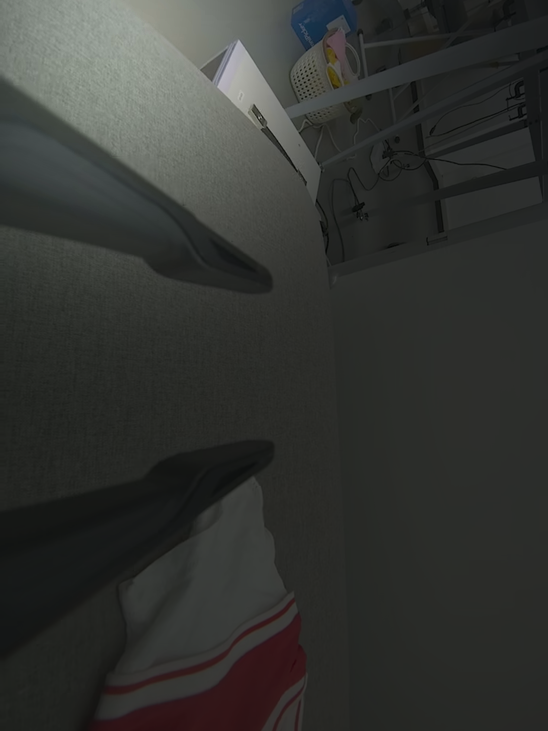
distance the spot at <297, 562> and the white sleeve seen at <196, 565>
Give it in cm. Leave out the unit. 13.2
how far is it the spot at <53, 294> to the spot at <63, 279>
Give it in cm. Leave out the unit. 1.0
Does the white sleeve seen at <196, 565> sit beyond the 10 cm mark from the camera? yes
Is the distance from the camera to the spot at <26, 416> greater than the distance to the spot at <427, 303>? no
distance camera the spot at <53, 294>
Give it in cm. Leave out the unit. 18.8
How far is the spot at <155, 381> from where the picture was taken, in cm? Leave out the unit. 22.6
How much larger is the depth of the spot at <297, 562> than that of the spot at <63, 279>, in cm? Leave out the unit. 12.4
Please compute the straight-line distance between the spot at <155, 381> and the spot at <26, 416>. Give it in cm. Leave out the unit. 7.0
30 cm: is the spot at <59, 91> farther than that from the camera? no
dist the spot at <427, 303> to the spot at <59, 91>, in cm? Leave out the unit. 55.6
